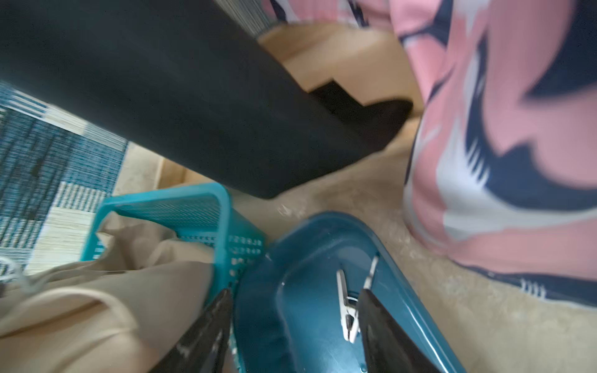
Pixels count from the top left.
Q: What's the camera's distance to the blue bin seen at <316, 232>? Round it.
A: 22 centimeters
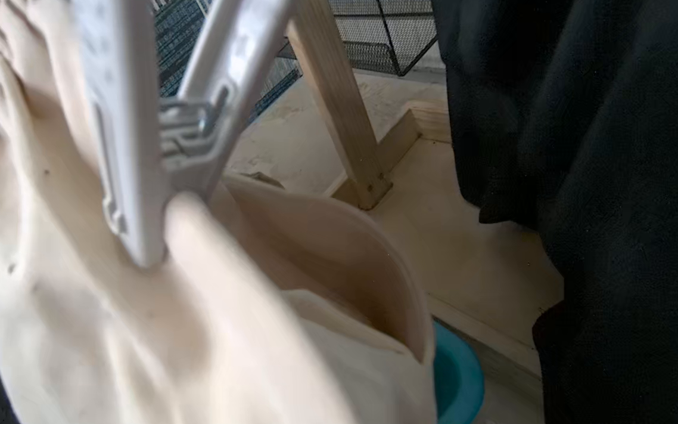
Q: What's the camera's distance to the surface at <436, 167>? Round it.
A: 54 centimeters
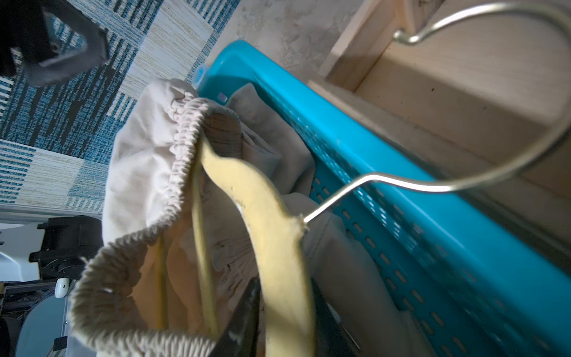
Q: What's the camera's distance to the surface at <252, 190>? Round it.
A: 9 centimeters
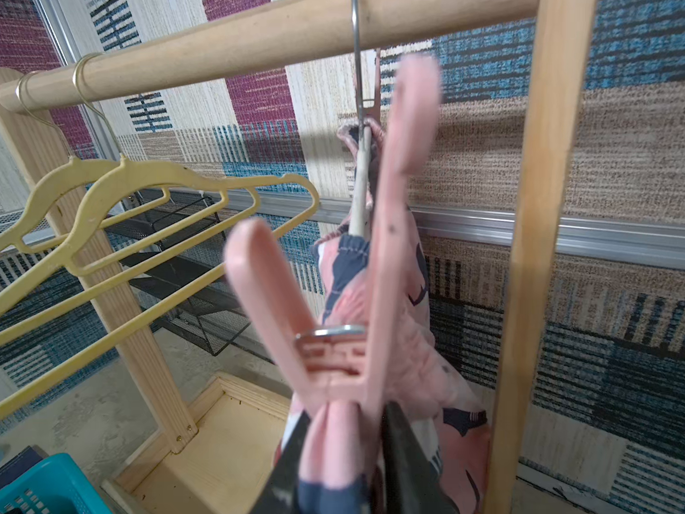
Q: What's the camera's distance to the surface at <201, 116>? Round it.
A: 58 centimeters
